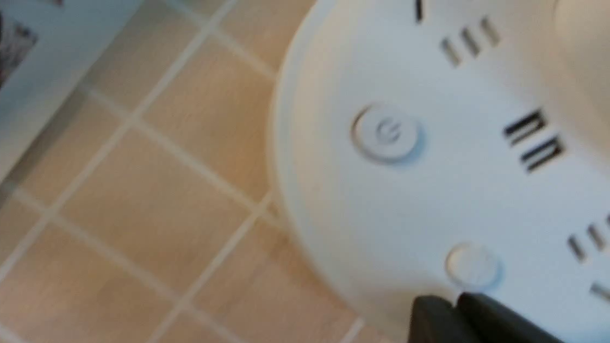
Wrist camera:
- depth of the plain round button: 0.13 m
